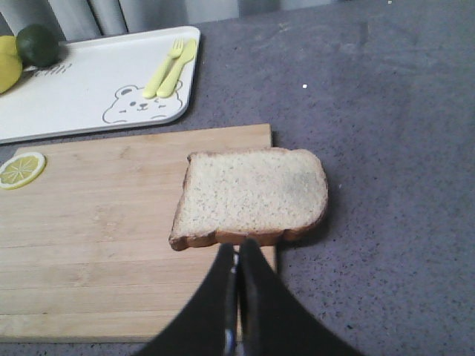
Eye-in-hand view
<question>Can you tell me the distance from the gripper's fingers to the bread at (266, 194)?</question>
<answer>The fingertips are 21.5cm from the bread at (266, 194).</answer>
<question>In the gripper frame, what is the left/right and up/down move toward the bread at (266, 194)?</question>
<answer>Move 2.3cm to the right and 6.6cm down.</answer>
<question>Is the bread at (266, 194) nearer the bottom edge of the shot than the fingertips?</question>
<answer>No.</answer>
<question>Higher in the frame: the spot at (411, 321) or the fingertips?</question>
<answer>In the frame, the fingertips appear higher than the spot at (411, 321).</answer>
